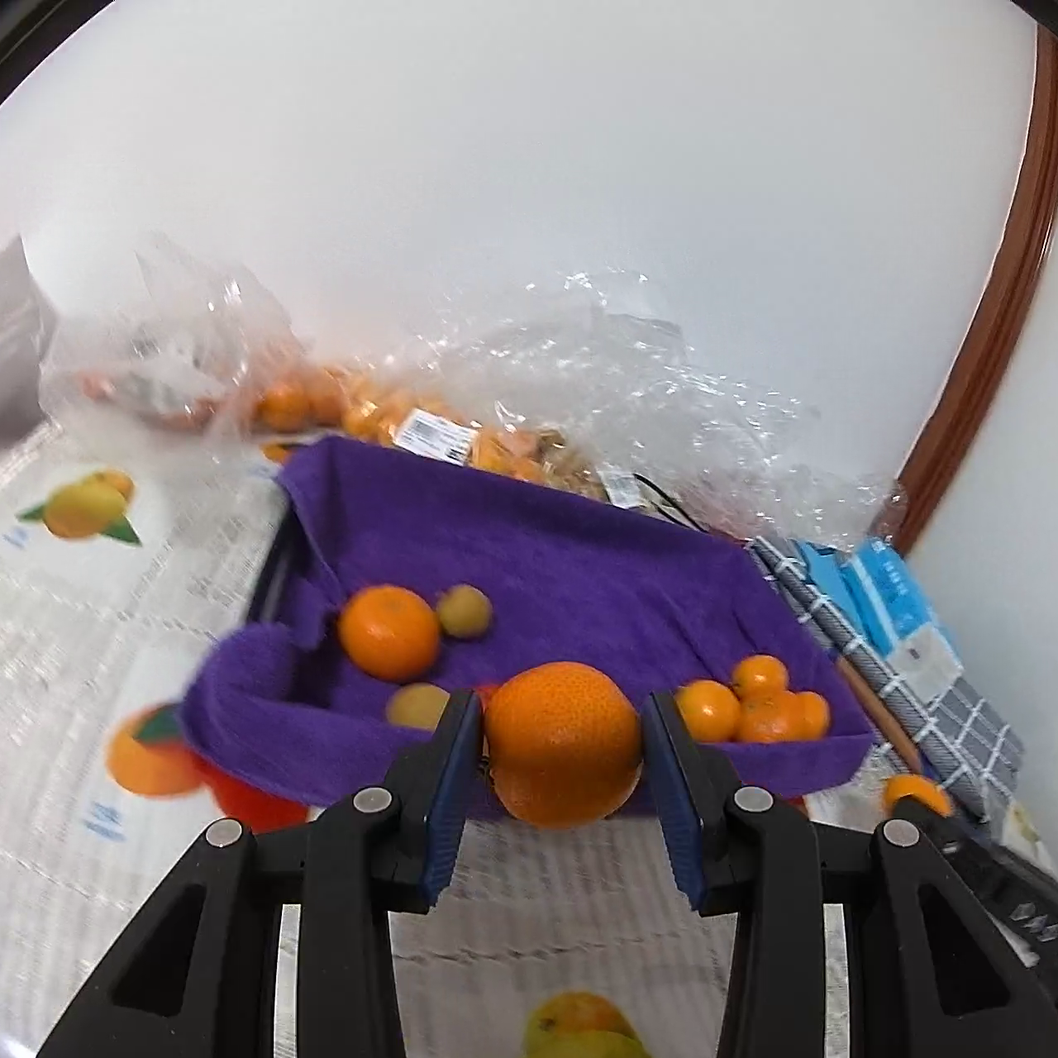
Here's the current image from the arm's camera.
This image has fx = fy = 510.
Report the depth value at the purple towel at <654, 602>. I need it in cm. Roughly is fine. 34 centimetres
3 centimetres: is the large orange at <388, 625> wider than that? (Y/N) Y
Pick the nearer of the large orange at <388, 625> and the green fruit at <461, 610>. the large orange
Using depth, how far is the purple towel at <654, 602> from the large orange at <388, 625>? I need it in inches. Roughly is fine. 8 inches
